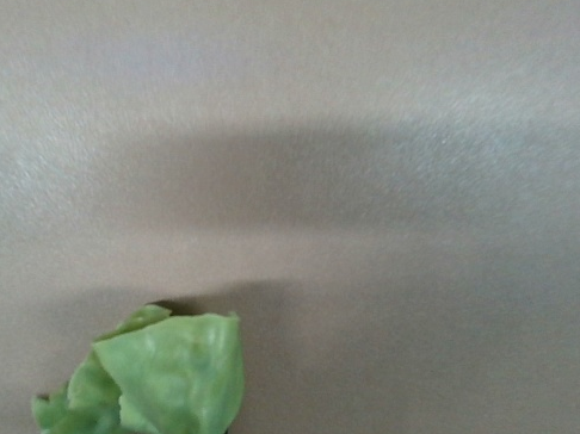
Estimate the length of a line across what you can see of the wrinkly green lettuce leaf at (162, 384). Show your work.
Physical size: about 5.3 cm
Endpoints: (76, 369), (242, 399)
Size in the image = sqrt((242 - 76)^2 + (399 - 369)^2) = 169 px
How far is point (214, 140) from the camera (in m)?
0.15
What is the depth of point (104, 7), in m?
0.14
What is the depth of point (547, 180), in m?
0.15
